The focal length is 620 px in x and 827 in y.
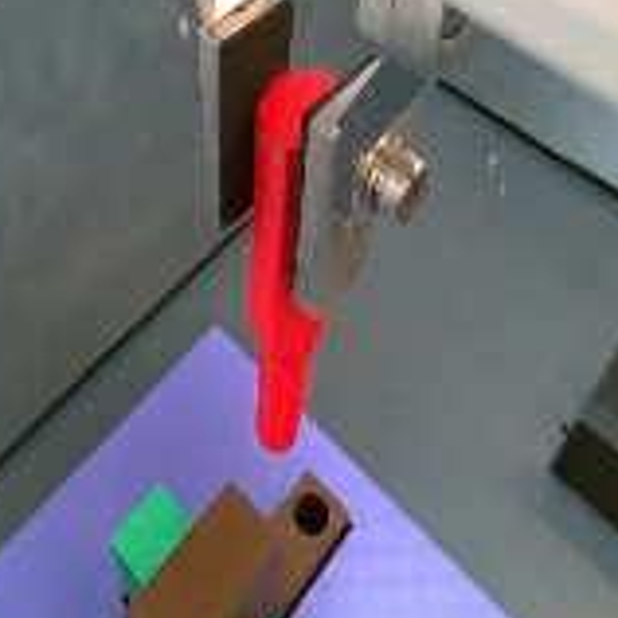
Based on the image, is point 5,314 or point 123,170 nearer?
point 5,314

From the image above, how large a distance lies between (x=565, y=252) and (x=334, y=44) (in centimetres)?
24.5

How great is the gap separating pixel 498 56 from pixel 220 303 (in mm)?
336

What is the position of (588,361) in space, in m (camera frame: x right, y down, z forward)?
(0.207, 0.030, 0.478)

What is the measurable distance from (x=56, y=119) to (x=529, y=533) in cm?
38.1

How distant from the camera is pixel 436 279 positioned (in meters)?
0.510

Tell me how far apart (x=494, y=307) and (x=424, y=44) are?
1.379 feet

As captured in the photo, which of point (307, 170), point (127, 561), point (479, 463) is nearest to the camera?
point (307, 170)

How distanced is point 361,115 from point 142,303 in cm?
37.2

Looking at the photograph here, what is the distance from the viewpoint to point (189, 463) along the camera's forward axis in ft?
1.134

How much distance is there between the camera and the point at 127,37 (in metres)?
0.455

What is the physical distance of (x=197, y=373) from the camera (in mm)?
377

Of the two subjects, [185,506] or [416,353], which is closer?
[185,506]

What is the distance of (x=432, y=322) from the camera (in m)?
0.486

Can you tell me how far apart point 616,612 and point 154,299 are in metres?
0.345

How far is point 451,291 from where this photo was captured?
1.655 feet

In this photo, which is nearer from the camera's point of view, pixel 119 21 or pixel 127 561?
pixel 127 561

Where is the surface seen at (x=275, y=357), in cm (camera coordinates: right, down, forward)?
(-1.0, 1.1, 17.4)

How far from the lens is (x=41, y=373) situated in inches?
16.01

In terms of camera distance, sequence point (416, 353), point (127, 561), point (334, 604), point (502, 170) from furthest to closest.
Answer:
1. point (502, 170)
2. point (416, 353)
3. point (334, 604)
4. point (127, 561)

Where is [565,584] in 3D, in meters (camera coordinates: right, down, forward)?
(0.157, 0.128, 0.387)

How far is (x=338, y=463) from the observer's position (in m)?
0.354

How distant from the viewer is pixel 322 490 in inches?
13.14
